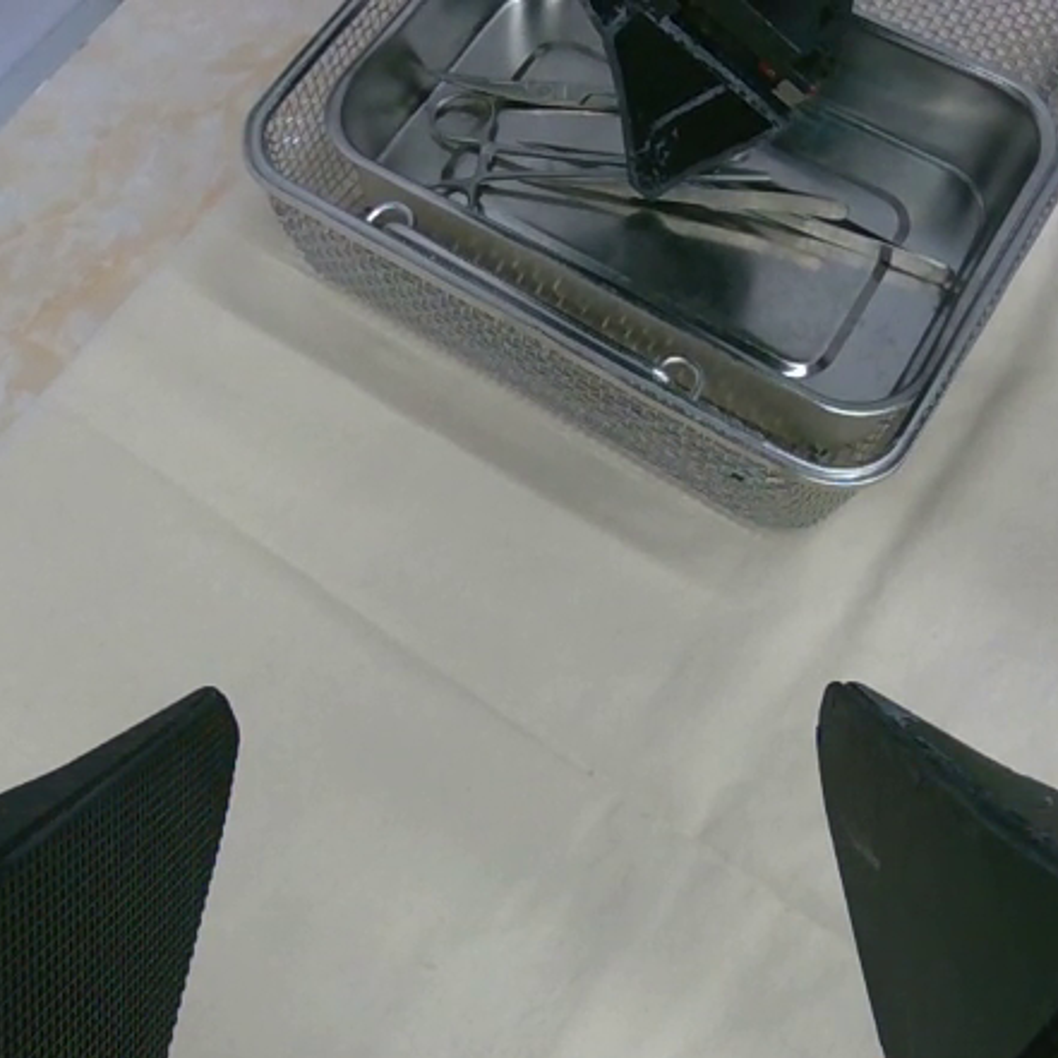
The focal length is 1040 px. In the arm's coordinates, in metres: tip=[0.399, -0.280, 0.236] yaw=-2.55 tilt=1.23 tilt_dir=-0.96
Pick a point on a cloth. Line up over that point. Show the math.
Cloth: pixel (526, 948)
Spot straight below the gripper: (556, 854)
Offset right in the image ≈ -0.010 m
Offset up in the image ≈ -0.029 m
Image right, in the arm's axes = (cos(yaw), sin(yaw)) = (cos(-2.55), sin(-2.55)) = (-0.830, -0.558)
Image up, in the arm's axes = (-sin(yaw), cos(yaw)) = (0.558, -0.830)
Move = offset right · image right + offset up · image up = -0.010 · (-0.830, -0.558) + (-0.029) · (0.558, -0.830) = (-0.008, 0.030) m
Target = tip + move = (0.399, -0.280) + (-0.008, 0.030) = (0.391, -0.250) m
Length of the move = √((-0.008)² + 0.030²) = 0.031 m
Lined up before the move (within 0.02 m)? 0.031 ≥ 0.02, so no
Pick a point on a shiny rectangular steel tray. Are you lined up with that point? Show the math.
Shiny rectangular steel tray: pixel (766, 409)
Spot straight below the gripper: (556, 854)
Offset right in the image ≈ 0.071 m
Offset up in the image ≈ 0.136 m
Image right, in the arm's axes = (cos(yaw), sin(yaw)) = (cos(-2.55), sin(-2.55)) = (-0.830, -0.558)
Image up, in the arm's axes = (-sin(yaw), cos(yaw)) = (0.558, -0.830)
Move = offset right · image right + offset up · image up = 0.071 · (-0.830, -0.558) + 0.136 · (0.558, -0.830) = (0.017, -0.152) m
Target = tip + move = (0.399, -0.280) + (0.017, -0.152) = (0.416, -0.432) m
Length of the move = √(0.017² + (-0.152)²) = 0.153 m
Lined up (within 0.02 m)? 0.153 ≥ 0.02, so no
